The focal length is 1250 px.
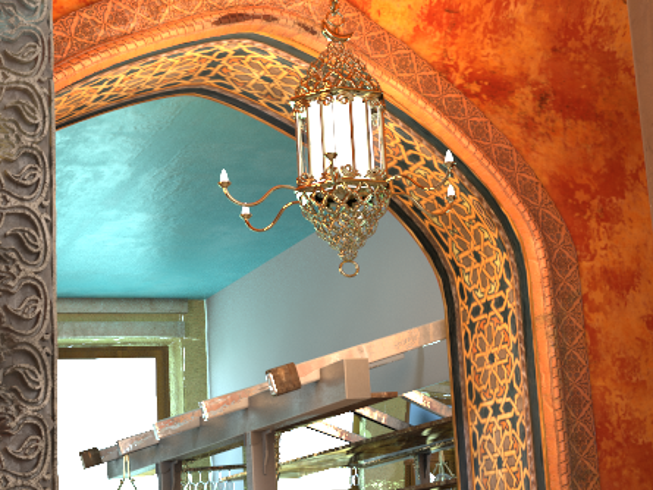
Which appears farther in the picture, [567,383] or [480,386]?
[480,386]

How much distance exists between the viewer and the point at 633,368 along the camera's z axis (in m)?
7.89

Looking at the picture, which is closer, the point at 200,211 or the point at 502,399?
the point at 502,399

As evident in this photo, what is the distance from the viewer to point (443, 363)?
993 centimetres

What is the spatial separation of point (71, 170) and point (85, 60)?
3293 mm

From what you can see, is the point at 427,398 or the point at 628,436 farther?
the point at 427,398

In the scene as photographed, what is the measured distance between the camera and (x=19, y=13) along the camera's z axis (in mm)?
3322

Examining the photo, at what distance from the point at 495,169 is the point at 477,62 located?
2.42ft

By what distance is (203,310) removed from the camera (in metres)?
15.2

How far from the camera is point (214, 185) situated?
1064cm

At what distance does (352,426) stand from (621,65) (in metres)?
4.40

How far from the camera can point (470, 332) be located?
27.6 feet

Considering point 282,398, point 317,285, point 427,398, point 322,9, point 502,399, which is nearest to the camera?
point 322,9

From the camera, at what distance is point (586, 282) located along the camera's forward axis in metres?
7.90

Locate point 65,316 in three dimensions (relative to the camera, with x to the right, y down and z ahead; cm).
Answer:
(-276, 79, 1454)

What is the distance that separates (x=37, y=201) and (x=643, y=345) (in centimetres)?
555

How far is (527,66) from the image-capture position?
8.09 m

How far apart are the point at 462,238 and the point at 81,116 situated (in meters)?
2.50

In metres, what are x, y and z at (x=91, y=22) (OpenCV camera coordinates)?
(-1.21, -1.17, 6.95)

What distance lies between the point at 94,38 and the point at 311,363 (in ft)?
8.57

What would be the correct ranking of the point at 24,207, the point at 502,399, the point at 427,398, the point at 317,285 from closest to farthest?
the point at 24,207 → the point at 502,399 → the point at 427,398 → the point at 317,285

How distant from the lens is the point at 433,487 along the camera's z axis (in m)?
9.39

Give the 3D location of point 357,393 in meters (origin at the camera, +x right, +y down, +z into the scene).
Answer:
(0.24, 0.95, 8.03)
